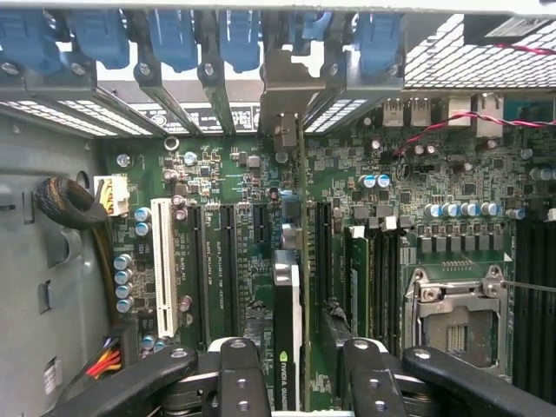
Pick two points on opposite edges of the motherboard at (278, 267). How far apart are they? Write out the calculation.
True size ≈ 27.0 cm
Edges: (117, 281), (514, 247)
Size in pixels = √((514 − 117)² + (281 − 247)²) = 398 px
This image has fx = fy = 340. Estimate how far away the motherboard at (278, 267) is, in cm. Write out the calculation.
Distance = focal length × true size / size in pixels = 340 × 27.0 / 398 = 23.1 cm
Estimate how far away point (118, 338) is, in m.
0.201
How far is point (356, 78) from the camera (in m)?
0.115
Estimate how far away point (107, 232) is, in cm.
21.1
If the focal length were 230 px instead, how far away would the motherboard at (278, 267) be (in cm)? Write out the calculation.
Distance = focal length × true size / size in pixels = 230 × 27.0 / 398 = 15.6 cm
